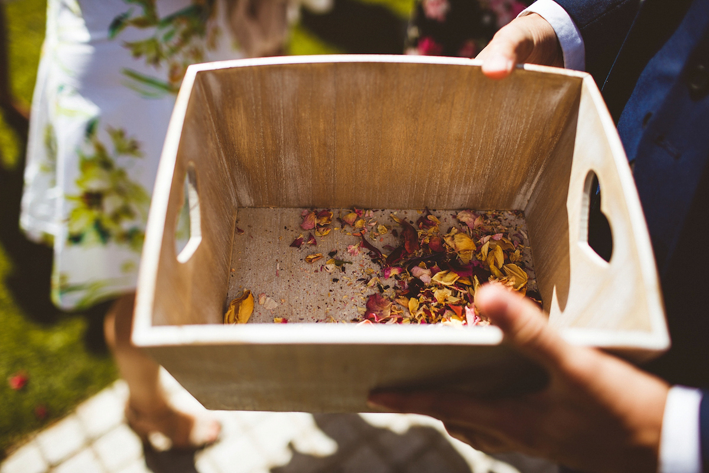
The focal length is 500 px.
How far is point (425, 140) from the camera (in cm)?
60.8
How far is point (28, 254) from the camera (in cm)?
119.9
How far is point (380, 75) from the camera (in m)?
0.554
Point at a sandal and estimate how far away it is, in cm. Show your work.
Location: (173, 429)
Edge pixels: (126, 423), (219, 434)
Size in pixels = √((219 − 126)² + (434 − 423)²) = 94 px
Physical size ≈ 18.0 cm
Depth = focal length × physical size ÷ size in pixels = 500 × 18.0 ÷ 94 = 95.7 cm
